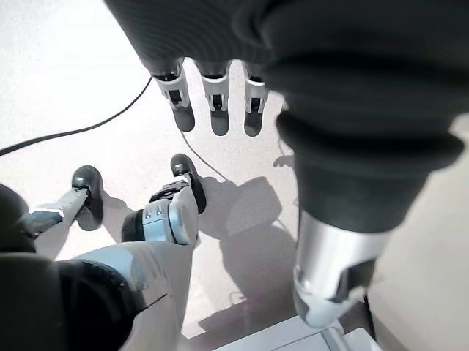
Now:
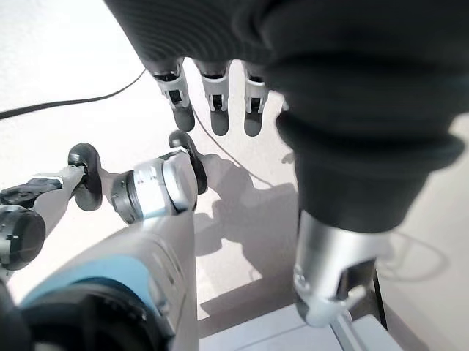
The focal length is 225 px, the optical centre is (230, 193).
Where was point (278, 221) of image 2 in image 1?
[273, 239]
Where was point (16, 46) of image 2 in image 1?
[22, 73]
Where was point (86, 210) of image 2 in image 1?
[88, 230]
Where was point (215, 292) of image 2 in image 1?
[212, 308]
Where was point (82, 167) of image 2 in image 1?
[85, 190]
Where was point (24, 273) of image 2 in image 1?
hidden
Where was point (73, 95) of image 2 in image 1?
[78, 120]
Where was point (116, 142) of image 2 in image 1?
[118, 165]
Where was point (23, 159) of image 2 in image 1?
[24, 180]
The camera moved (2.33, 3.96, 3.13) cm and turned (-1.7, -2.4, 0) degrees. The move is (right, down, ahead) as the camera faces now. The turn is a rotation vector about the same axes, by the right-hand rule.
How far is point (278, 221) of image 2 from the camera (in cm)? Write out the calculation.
In image 1: (273, 239)
Lens distortion: small
With the camera's turn undone = (273, 239) rotated by (1.7, 2.4, 0) degrees = (283, 232)
Disparity in y = 232 − 221 = 11 px
Pixels from centre = 232 − 193 = 39 px
Depth = (focal length × move down − pixels from centre × move ahead) ÷ disparity = (225 × 3.96 − 39 × 3.13) ÷ 11 = (891 − 122.07) ÷ 11 = 768.93 ÷ 11 = 69.9 cm
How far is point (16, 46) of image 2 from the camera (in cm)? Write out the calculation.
In image 1: (22, 73)
Lens distortion: too large to triangulate
Depth by eye ≈ 56.5 cm
